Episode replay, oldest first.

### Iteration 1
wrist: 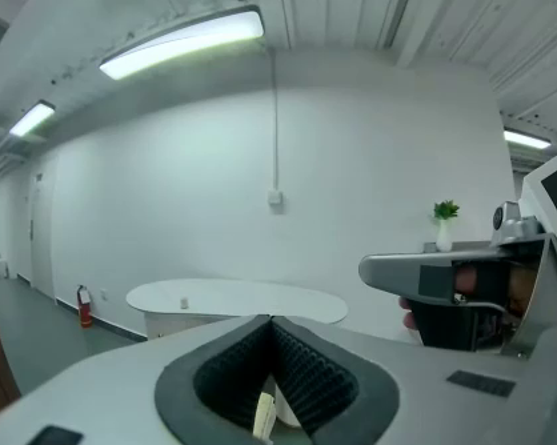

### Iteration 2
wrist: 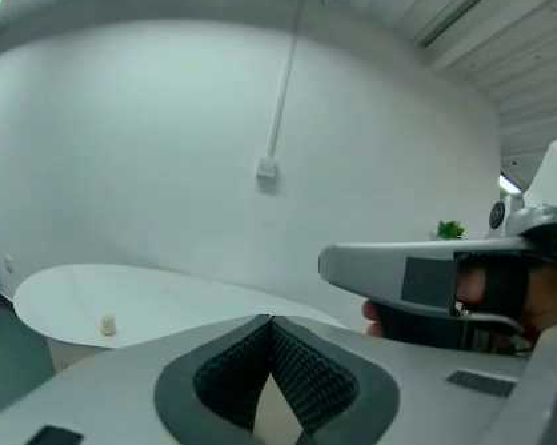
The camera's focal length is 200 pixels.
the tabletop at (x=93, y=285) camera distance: 0.55 m.
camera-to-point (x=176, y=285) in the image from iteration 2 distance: 0.81 m.
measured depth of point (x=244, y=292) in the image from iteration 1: 1.18 m.
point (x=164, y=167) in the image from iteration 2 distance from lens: 0.90 m.
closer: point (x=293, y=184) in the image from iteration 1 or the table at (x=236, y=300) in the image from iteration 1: The table at (x=236, y=300) in the image from iteration 1.
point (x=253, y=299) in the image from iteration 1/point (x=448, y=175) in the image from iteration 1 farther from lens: Point (x=448, y=175) in the image from iteration 1.
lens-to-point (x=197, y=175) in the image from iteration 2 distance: 0.92 m.
